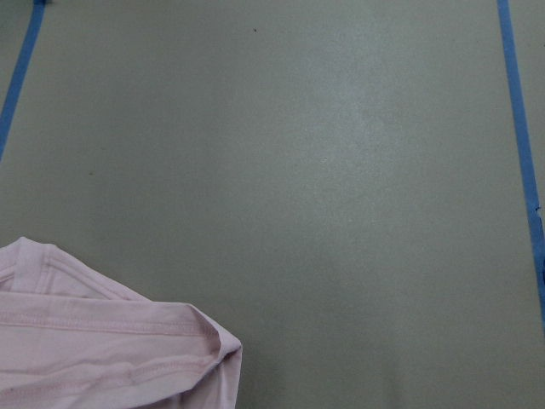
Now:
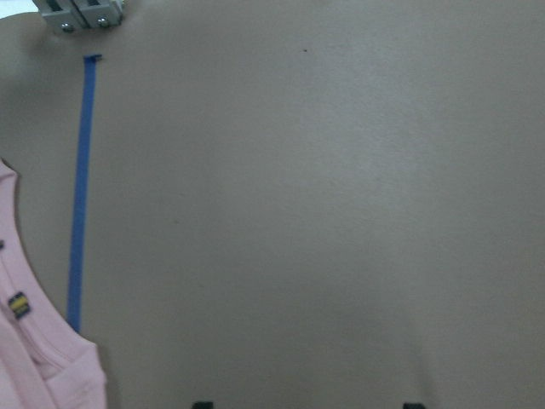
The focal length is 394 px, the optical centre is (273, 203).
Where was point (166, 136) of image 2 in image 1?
[100, 89]
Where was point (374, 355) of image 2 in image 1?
[253, 330]
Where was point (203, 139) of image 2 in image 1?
[136, 98]
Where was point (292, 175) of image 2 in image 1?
[214, 148]
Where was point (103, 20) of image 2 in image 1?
out of view
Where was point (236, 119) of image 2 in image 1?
[172, 85]
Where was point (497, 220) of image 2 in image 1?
[398, 222]
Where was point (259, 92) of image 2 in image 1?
[201, 62]
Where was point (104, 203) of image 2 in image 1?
[24, 143]
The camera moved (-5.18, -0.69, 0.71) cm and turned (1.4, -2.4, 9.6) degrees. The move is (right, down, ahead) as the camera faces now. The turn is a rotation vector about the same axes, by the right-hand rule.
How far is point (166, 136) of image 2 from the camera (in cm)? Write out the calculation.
Match in image 1: (100, 89)
Lens distortion: small
With the camera's turn undone = (100, 89) rotated by (-1.4, 2.4, -9.6) degrees = (105, 130)
Shift in x = 105 - 166 = -61 px
Pixels from centre = 105 - 273 = -168 px
Depth = (focal length × move right - pixels from centre × move ahead) / shift = (394 × (-5.18) - (-168) × 0.71) / (-61) = (-2040.92 - (-119.28)) / (-61) = -1921.64 / (-61) = 31.5 cm
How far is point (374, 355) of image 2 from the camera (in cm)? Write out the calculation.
Match in image 1: (253, 330)
Lens distortion: small
With the camera's turn undone = (253, 330) rotated by (-1.4, 2.4, -9.6) degrees = (292, 341)
Shift in x = 292 - 374 = -82 px
Pixels from centre = 292 - 273 = 19 px
Depth = (focal length × move right - pixels from centre × move ahead) / shift = (394 × (-5.18) - 19 × 0.71) / (-82) = (-2040.92 - 13.49) / (-82) = -2054.41 / (-82) = 25.1 cm
